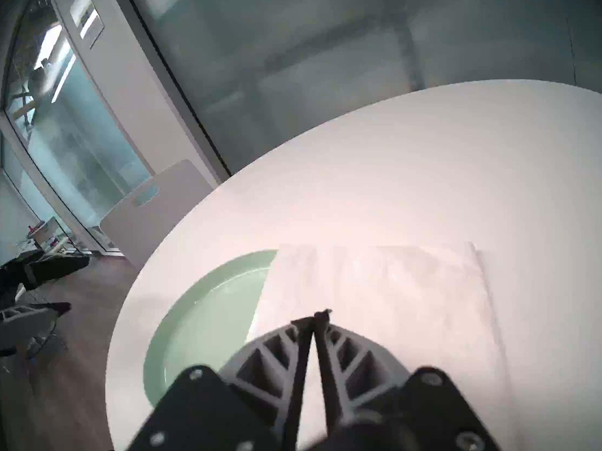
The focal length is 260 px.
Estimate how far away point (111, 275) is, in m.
2.848
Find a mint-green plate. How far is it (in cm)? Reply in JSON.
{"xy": [203, 330], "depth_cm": 27.4}
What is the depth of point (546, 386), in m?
0.125
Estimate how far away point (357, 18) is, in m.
0.674
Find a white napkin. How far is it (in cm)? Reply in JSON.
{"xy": [416, 300], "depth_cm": 20.8}
